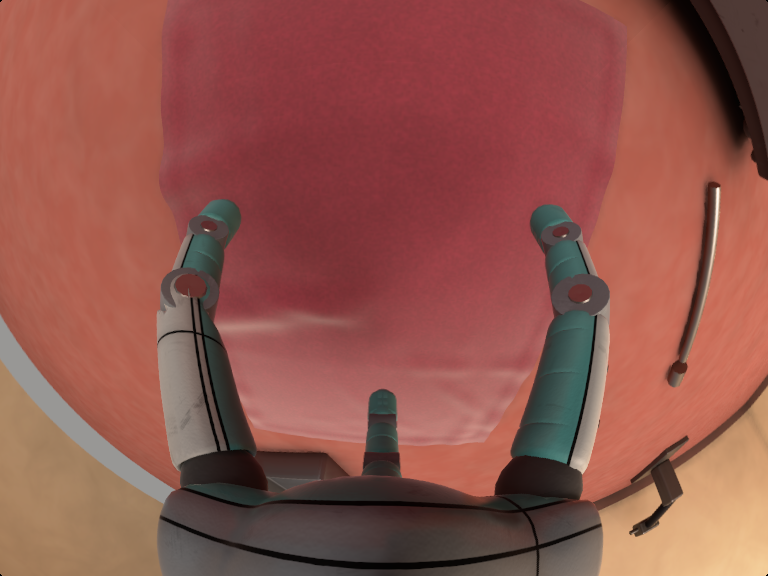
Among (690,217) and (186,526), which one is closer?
(186,526)

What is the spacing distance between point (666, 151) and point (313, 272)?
11.47 inches

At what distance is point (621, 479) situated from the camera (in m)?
0.702

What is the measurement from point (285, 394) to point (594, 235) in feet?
1.026

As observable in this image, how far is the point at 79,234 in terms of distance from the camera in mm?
170

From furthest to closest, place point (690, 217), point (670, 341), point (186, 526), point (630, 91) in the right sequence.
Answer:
point (670, 341) → point (690, 217) → point (630, 91) → point (186, 526)

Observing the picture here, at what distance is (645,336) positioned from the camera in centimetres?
23.4

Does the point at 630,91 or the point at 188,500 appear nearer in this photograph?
the point at 188,500

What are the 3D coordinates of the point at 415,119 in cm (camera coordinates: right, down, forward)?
(1.7, -9.1, 13.7)

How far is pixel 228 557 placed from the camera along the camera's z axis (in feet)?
0.066

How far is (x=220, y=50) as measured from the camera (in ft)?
0.351

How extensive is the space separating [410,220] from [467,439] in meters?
0.289

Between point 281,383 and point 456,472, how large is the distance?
1.106ft

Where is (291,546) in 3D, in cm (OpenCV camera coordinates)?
(-0.9, 2.5, 1.9)

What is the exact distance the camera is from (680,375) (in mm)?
253

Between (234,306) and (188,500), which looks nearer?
(188,500)

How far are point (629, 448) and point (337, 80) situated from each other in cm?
89.5

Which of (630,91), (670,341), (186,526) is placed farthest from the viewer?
(670,341)

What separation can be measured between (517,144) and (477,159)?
0.088 feet

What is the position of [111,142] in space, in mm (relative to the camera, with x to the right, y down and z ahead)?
(-210, -112, 130)

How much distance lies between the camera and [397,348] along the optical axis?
0.228 meters

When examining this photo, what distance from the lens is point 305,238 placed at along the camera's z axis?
177 millimetres

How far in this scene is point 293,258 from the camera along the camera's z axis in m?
0.185
